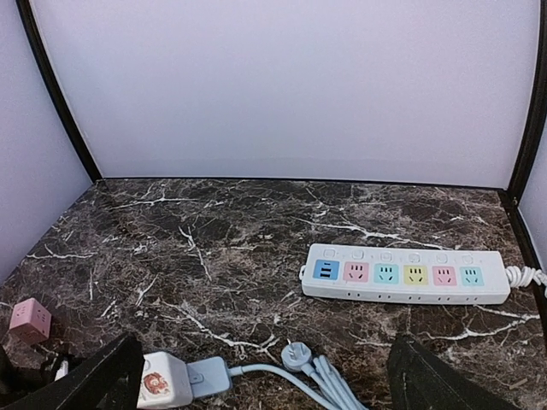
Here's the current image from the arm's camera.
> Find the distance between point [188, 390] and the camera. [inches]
10.6 in.
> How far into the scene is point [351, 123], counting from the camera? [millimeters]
538 mm.
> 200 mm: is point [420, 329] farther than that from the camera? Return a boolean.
True
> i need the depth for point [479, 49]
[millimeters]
362 mm.
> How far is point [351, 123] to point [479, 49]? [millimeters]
291 mm.
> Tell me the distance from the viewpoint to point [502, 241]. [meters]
0.385 m.
